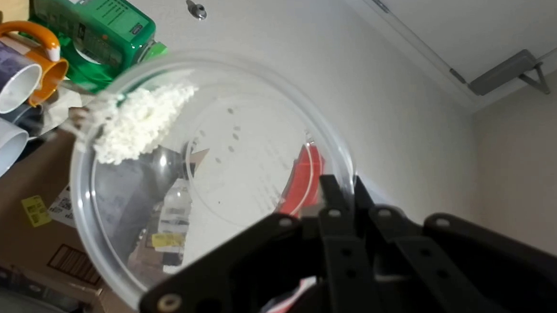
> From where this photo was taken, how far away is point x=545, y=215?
Around 1.83 m.
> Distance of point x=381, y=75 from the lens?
Estimated at 2.13 m.
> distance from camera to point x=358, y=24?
The camera is 2.22 m from point x=358, y=24.
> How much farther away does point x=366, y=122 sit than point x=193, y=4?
It's 0.45 m deeper.
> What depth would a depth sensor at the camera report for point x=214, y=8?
The camera is 1.55 m from point x=214, y=8.
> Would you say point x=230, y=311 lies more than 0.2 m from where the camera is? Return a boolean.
false
